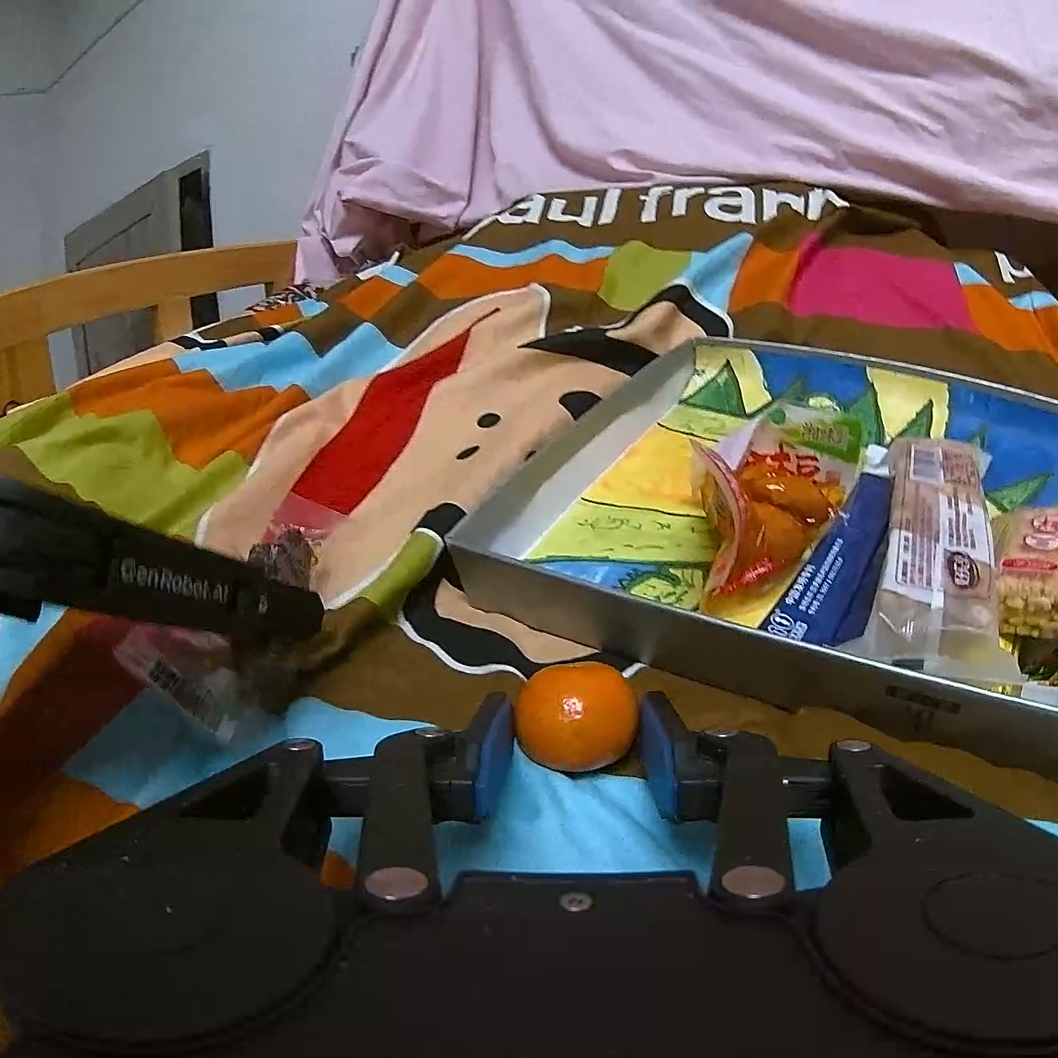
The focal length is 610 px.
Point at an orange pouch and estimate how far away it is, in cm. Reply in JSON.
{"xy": [773, 509], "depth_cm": 22.8}
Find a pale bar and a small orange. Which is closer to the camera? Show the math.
Pale bar: pixel (936, 546), depth ≈ 17.1 cm
Small orange: pixel (578, 714), depth ≈ 14.0 cm
Depths: 14.0 < 17.1
Closer to the camera: small orange
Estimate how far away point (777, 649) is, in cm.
17.0
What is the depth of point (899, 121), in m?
0.40
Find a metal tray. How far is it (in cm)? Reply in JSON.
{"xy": [651, 636], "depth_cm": 19.8}
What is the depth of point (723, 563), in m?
0.20
